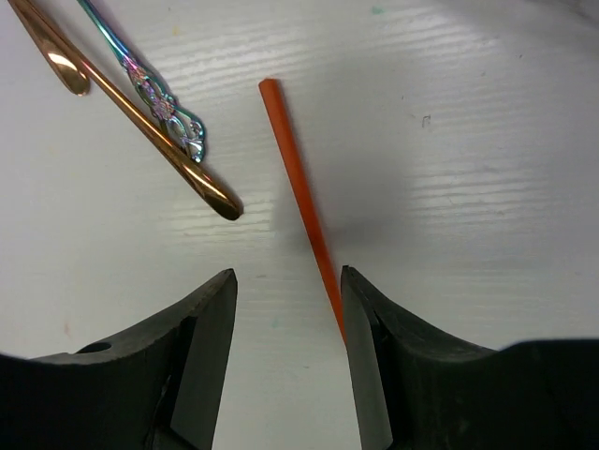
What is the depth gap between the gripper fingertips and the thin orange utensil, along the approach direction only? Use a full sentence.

In the pointing direction, the distance still to close between the jaws and the thin orange utensil is 57 mm.

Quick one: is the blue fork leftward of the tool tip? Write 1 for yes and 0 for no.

1

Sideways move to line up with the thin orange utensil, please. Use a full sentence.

I need to move sideways to line up with the thin orange utensil, and the move is 6 mm left.

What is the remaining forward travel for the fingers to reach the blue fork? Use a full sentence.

The along-axis distance from the fingertips to the blue fork works out to 59 mm.

